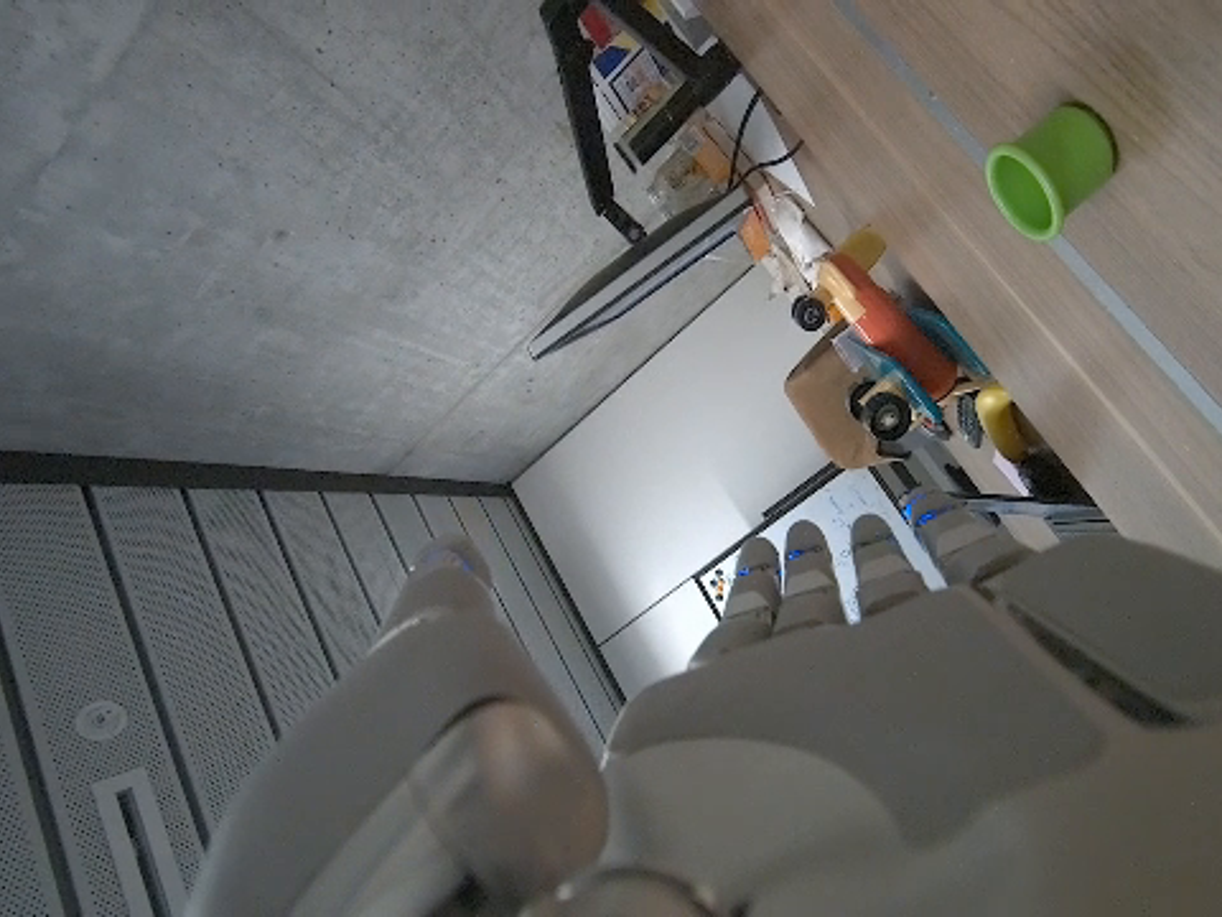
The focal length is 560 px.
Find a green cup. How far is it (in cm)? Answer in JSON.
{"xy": [1052, 169], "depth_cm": 25.6}
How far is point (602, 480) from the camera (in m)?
2.69
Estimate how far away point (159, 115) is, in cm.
92.1
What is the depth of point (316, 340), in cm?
147.2
